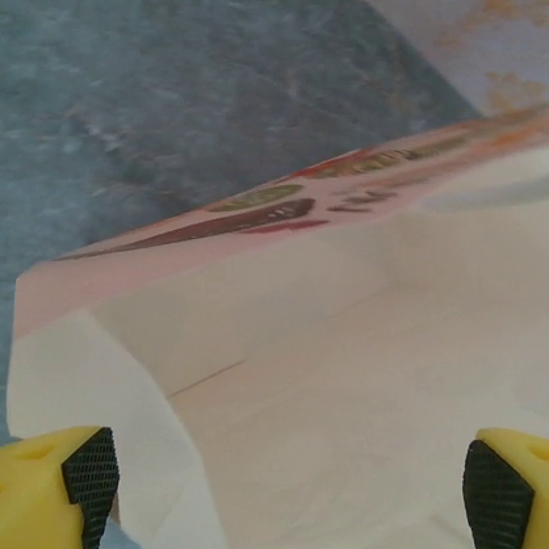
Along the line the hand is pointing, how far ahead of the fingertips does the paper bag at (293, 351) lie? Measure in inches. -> Roughly 5.6 in.
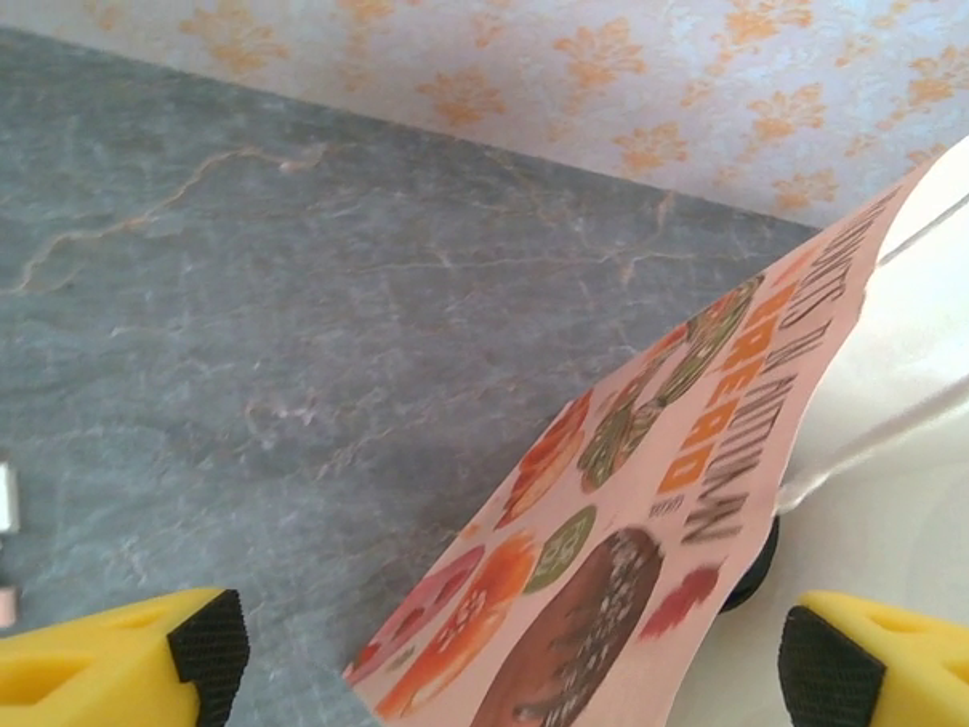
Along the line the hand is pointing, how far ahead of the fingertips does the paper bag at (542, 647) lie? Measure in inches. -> Roughly 1.8 in.
